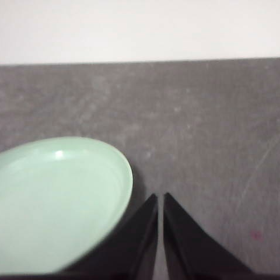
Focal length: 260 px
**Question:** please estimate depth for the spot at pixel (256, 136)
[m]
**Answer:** 0.371m

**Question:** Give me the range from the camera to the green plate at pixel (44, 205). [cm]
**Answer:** 30.2cm

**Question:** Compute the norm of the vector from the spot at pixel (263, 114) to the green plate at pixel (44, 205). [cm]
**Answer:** 35.2cm

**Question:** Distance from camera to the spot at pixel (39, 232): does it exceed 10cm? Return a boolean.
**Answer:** true

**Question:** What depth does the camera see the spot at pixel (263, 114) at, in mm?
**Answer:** 422mm

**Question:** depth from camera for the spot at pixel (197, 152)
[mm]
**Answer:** 356mm

